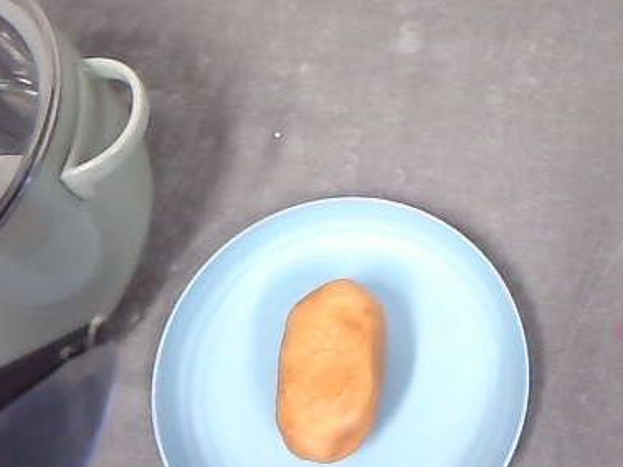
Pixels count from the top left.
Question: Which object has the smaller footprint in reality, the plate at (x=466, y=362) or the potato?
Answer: The potato

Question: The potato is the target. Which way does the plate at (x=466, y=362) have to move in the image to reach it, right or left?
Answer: Left

